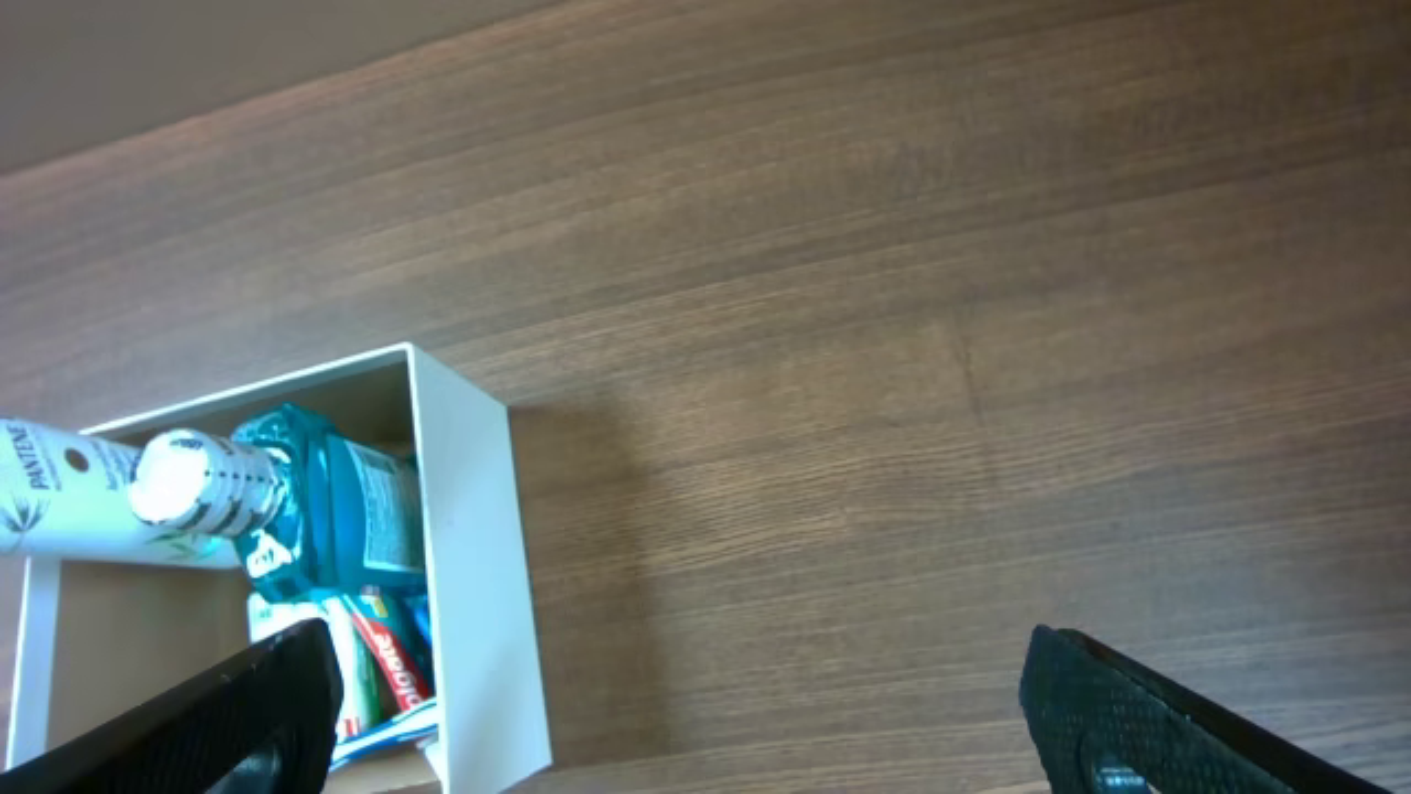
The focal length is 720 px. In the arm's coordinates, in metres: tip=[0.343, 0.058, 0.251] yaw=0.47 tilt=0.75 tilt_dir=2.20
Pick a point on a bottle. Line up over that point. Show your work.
Bottle: pixel (67, 470)
Going straight down, the gripper lands at: (777, 634)
Offset right in the picture ≈ -0.263 m
Offset up in the picture ≈ 0.056 m
Picture right, in the arm's axes = (cos(yaw), sin(yaw)) = (cos(0.47), sin(0.47)) = (0.892, 0.453)
Picture up, in the arm's axes = (-sin(yaw), cos(yaw)) = (-0.453, 0.892)
Move = offset right × picture right + offset up × picture up = -0.263 × (0.892, 0.453) + 0.056 × (-0.453, 0.892) = (-0.260, -0.069) m
Goal = tip + move = (0.343, 0.058) + (-0.260, -0.069) = (0.083, -0.011) m
Length of the move = √((-0.260)² + (-0.069)²) = 0.269 m
Already lined up (within 0.02 m)? 0.269 ≥ 0.02, so no
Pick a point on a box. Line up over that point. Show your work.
Box: pixel (128, 627)
Going straight down, the gripper lands at: (777, 634)
Offset right in the picture ≈ -0.308 m
Offset up in the picture ≈ -0.002 m
Picture right, in the arm's axes = (cos(yaw), sin(yaw)) = (cos(0.47), sin(0.47)) = (0.892, 0.453)
Picture up, in the arm's axes = (-sin(yaw), cos(yaw)) = (-0.453, 0.892)
Move = offset right × picture right + offset up × picture up = -0.308 × (0.892, 0.453) + (-0.002) × (-0.453, 0.892) = (-0.274, -0.141) m
Goal = tip + move = (0.343, 0.058) + (-0.274, -0.141) = (0.069, -0.083) m
Length of the move = √((-0.274)² + (-0.141)²) = 0.308 m
Already lined up (within 0.02 m)? 0.308 ≥ 0.02, so no
